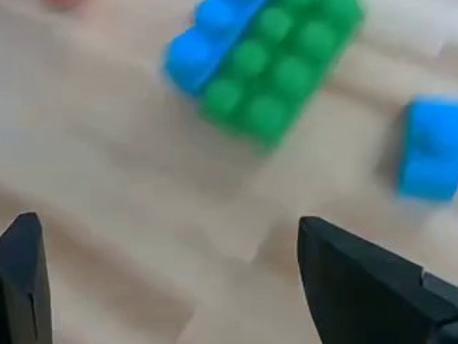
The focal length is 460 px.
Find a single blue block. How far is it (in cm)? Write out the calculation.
Position in the image: (434, 148)
Edges: (427, 199), (442, 99)
Apparent size = √((442 − 427)² + (199 − 99)²) = 101 px
Actual size ≈ 6.2 cm
Distance = focal length × actual size ÷ apparent size = 460 × 6.2 ÷ 101 = 28.2 cm
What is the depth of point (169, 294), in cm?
31.9
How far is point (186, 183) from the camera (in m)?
0.338
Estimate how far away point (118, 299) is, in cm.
32.5
